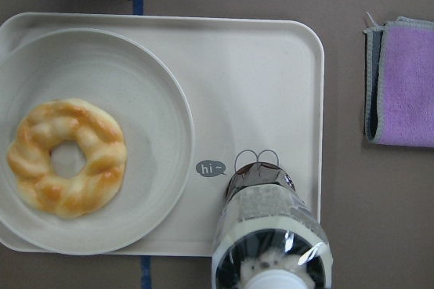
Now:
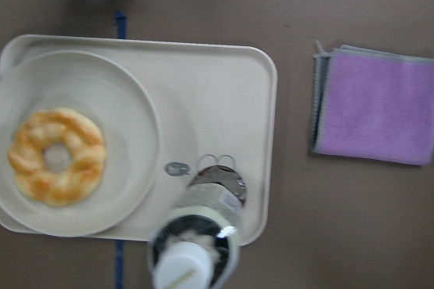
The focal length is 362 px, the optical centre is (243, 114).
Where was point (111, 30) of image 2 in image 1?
[126, 6]
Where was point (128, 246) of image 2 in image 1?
[156, 262]
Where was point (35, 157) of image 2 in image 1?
[41, 159]
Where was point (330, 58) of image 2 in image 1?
[384, 32]
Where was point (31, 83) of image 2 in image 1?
[32, 71]
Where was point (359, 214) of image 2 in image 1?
[422, 211]
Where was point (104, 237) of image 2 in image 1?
[127, 253]
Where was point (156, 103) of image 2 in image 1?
[183, 91]
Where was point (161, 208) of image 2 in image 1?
[193, 215]
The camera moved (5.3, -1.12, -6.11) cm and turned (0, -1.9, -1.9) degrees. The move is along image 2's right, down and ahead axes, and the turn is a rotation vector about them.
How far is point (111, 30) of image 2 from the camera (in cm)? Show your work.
In image 1: (126, 6)
Lens distortion: small
Corrected for the turn = (126, 6) rotated by (0, 1.9, 1.9) degrees = (143, 3)
Shift in x = 143 − 111 = 32 px
Pixels from centre = 143 − 243 = -100 px
Depth = (focal length × move right − pixels from centre × move ahead) ÷ shift = (362 × 5.3 − (-100) × (-6.11)) ÷ 32 = (1918.6 − 611) ÷ 32 = 1307.6 ÷ 32 = 40.9 cm
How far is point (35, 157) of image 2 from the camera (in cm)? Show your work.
In image 1: (41, 159)
Lens distortion: small
Corrected for the turn = (41, 159) rotated by (0, 1.9, 1.9) degrees = (55, 152)
Shift in x = 55 − 35 = 20 px
Pixels from centre = 55 − 243 = -188 px
Depth = (focal length × move right − pixels from centre × move ahead) ÷ shift = (362 × 5.3 − (-188) × (-6.11)) ÷ 20 = (1918.6 − 1148.68) ÷ 20 = 769.92 ÷ 20 = 38.5 cm
